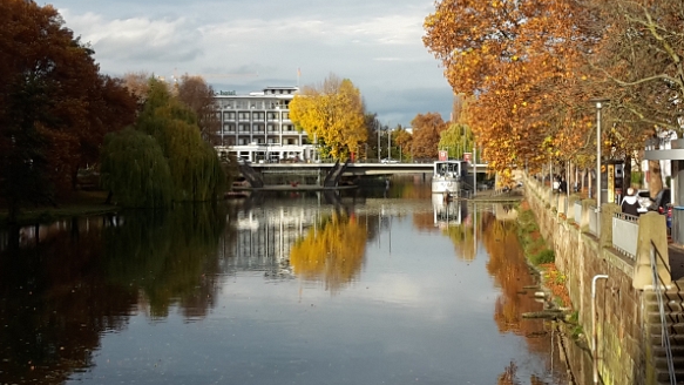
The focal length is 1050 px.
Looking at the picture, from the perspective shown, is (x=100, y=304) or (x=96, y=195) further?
(x=96, y=195)

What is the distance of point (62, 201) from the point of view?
70743mm

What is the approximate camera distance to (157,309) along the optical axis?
30662mm

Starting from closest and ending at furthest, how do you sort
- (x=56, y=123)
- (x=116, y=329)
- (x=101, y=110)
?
(x=116, y=329) → (x=56, y=123) → (x=101, y=110)

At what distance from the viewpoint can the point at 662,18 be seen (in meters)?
30.0

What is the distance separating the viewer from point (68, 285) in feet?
116

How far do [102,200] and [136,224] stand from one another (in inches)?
616

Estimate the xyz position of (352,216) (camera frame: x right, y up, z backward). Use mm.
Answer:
(738, -1668, -73116)

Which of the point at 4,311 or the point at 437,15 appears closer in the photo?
the point at 4,311

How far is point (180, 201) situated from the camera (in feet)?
251

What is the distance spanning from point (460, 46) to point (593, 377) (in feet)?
71.2

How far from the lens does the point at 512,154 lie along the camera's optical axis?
134 feet

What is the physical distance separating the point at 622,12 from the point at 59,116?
43.7 metres

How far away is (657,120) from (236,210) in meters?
51.5

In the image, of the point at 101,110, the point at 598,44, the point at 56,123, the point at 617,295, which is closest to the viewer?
the point at 617,295

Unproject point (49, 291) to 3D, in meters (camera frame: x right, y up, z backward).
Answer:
(-9.29, -3.15, -33.99)

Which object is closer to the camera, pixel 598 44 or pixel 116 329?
pixel 116 329

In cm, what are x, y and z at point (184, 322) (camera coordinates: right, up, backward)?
(-419, -346, -2836)

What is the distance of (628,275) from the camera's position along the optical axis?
1630 cm

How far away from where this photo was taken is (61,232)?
182 feet

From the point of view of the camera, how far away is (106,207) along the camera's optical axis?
232 feet

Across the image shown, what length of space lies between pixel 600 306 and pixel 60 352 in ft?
39.9

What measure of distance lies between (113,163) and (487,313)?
45.1 m
